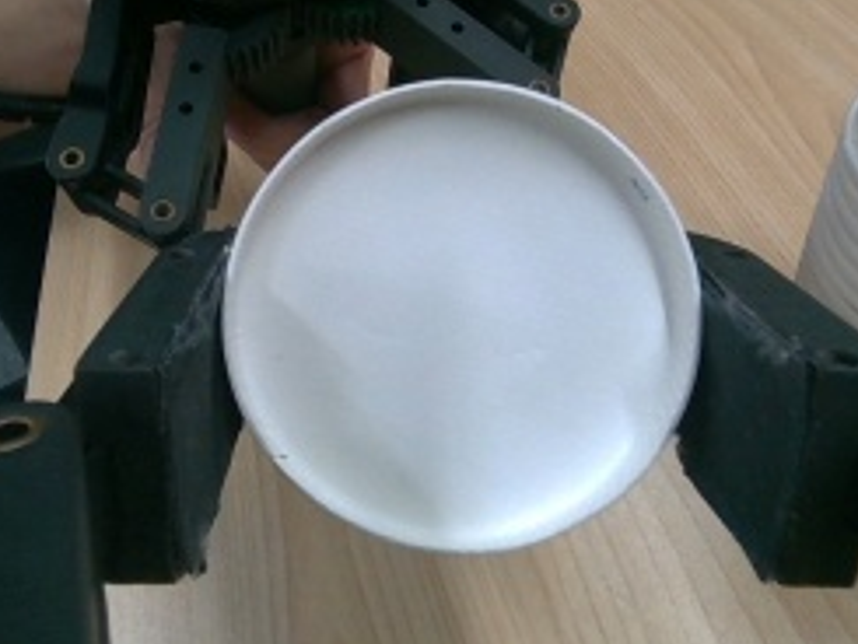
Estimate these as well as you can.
A grasp on the white paper cup at pixel 460,306 requires a jaw opening of about 5.3 centimeters.
The distance between the lens and the white paper cup at pixel 460,306 is 8.8 centimeters.
